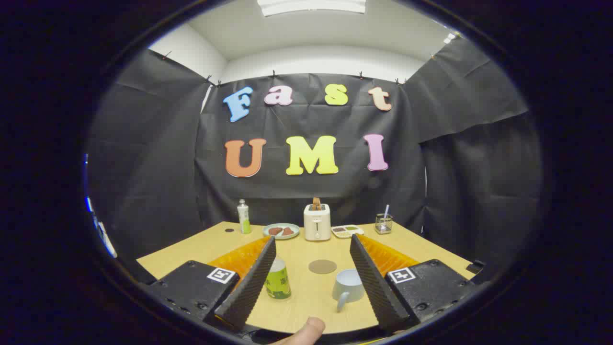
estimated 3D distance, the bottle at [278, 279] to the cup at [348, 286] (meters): 0.147
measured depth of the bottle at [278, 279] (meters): 0.238
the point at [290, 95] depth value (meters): 1.068
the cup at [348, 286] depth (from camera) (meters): 0.229
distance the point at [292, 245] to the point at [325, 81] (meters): 1.393
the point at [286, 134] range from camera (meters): 1.033
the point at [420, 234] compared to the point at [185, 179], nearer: point at [185, 179]
